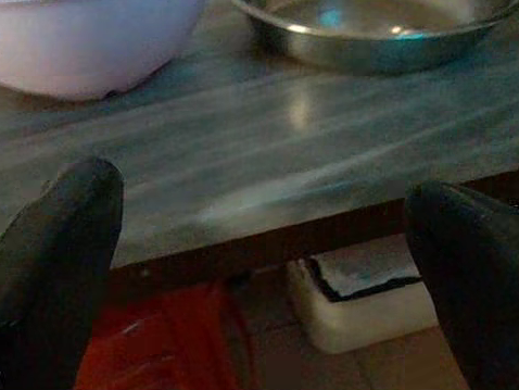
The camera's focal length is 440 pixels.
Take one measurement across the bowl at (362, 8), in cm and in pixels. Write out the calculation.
True size ~ 12.8 cm
Opposite edges: (242, 10), (517, 6)
Size in the image = sqrt((517 - 242)**2 + (10 - 6)**2) = 275 px
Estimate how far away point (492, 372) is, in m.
0.069
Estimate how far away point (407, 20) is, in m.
0.249
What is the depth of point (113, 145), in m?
0.187
